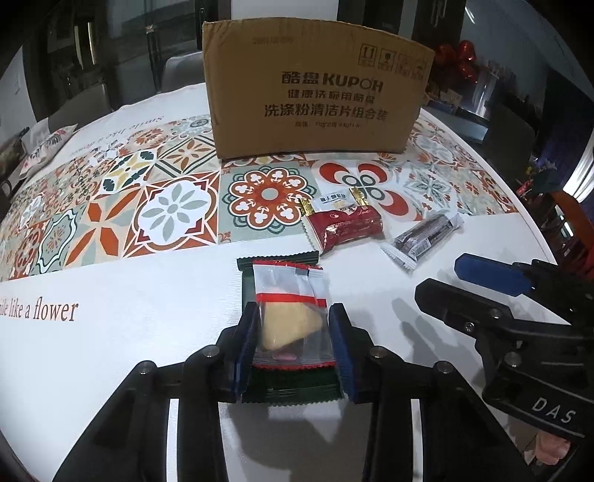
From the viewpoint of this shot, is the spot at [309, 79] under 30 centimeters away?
Yes

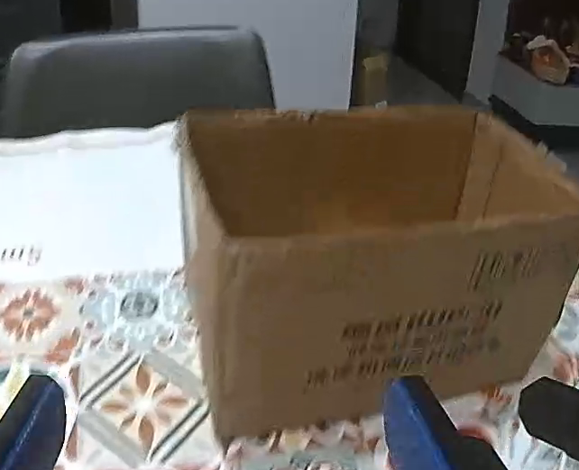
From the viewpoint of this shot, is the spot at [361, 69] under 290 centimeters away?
Yes

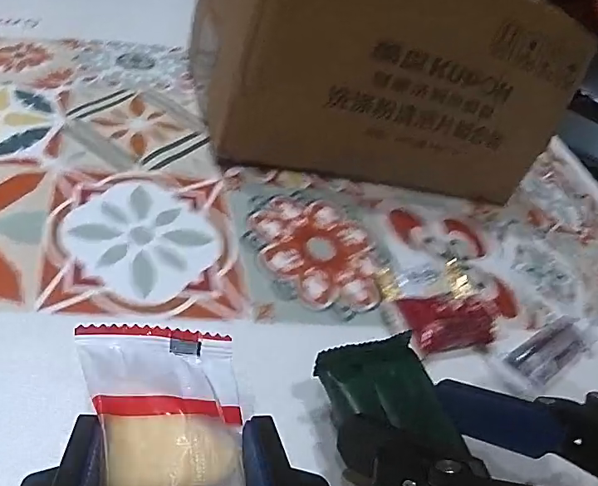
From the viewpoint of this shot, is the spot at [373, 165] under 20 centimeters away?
No

